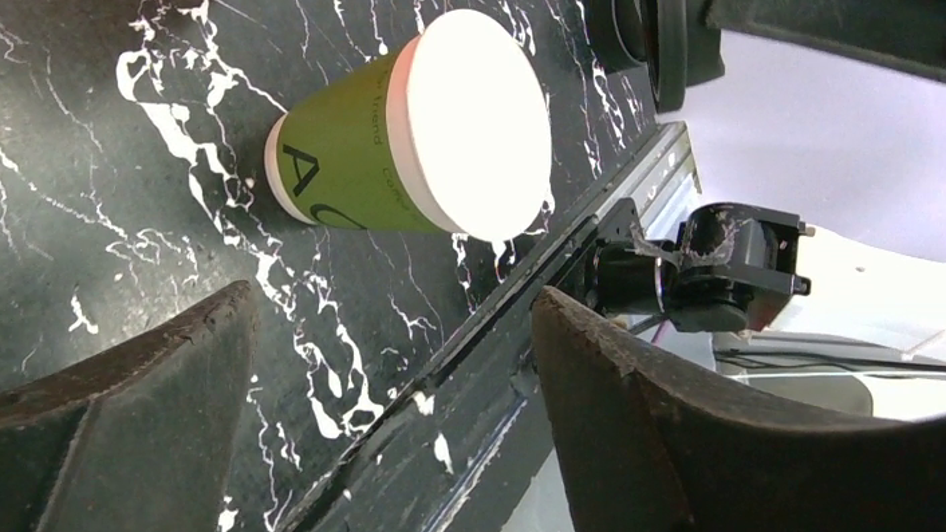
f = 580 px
Q: my fingertips and the cup at column 410, row 152, less than 0.038 m apart? Reply YES or NO.
A: NO.
Q: How much distance separates the camera from the white lid? No need to be exact.
A: Roughly 0.21 m.
Q: Looking down from my wrist, is the white lid off to my left? Reply YES or NO.
A: NO.
